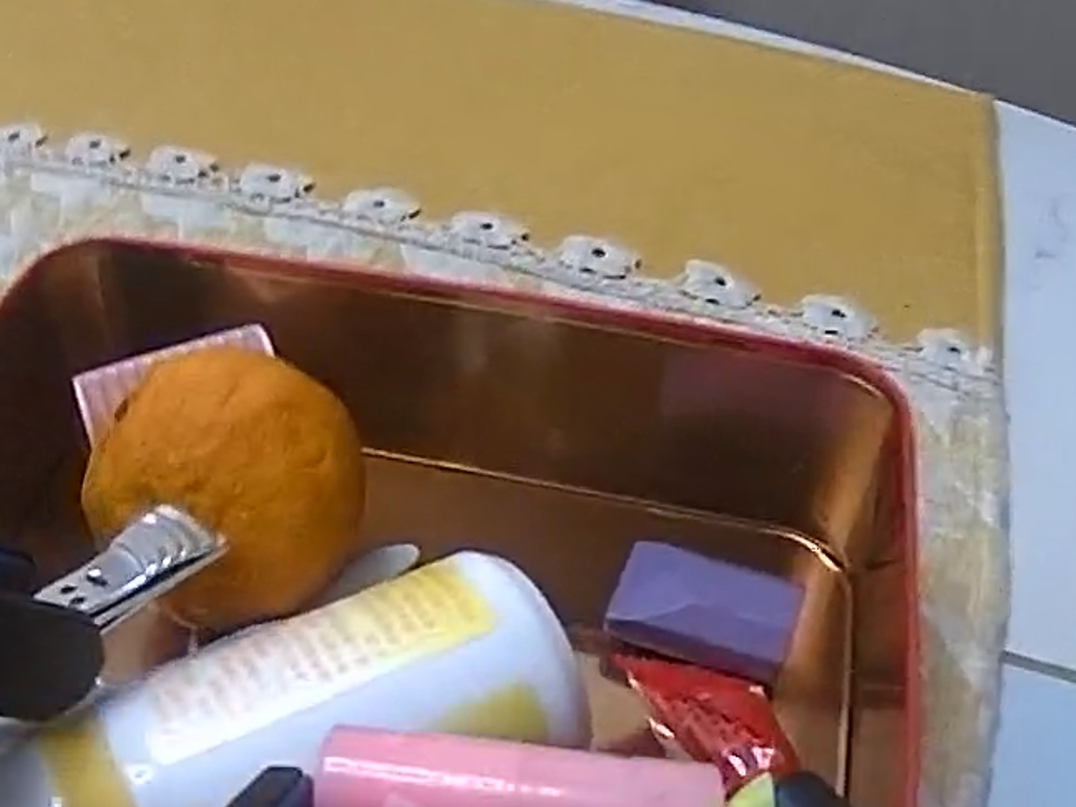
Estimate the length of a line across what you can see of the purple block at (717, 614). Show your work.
True span ≈ 3.7 cm
Edges: (616, 585), (791, 636)
Span in pixels = sqrt((791 - 616)^2 + (636 - 585)^2) = 182 px
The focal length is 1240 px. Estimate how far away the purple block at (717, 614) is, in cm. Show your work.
Depth = focal length * true span / span in pixels = 1240 * 3.7 / 182 = 25.2 cm
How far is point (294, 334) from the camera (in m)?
0.26
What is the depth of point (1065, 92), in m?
1.09
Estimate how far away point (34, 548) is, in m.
0.26
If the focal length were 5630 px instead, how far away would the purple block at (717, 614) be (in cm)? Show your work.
Depth = focal length * true span / span in pixels = 5630 * 3.7 / 182 = 114.5 cm
